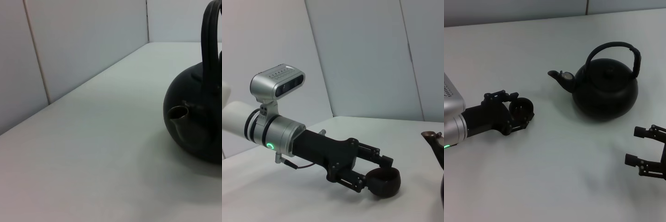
Q: Camera-to-handle at [212, 64] range, in mm? No need to be exact.
A: 247 millimeters
Q: Camera-to-point [90, 161] range, in mm? No need to be exact.
A: 324 millimeters
Q: Camera-to-point [94, 123] range, in mm? No need to be exact.
A: 403 millimeters
Q: Camera-to-point [172, 170] range, in mm? No need to be exact.
A: 290 millimeters
Q: Camera-to-pot at [221, 115] range, in mm? No need to be exact.
A: 247 millimeters
Q: Camera-to-point [55, 93] range, in mm? No need to be exact.
A: 497 millimeters
Q: How far is point [137, 72] from me, looking through this camera, in mm? No need to be exact.
A: 570 millimeters
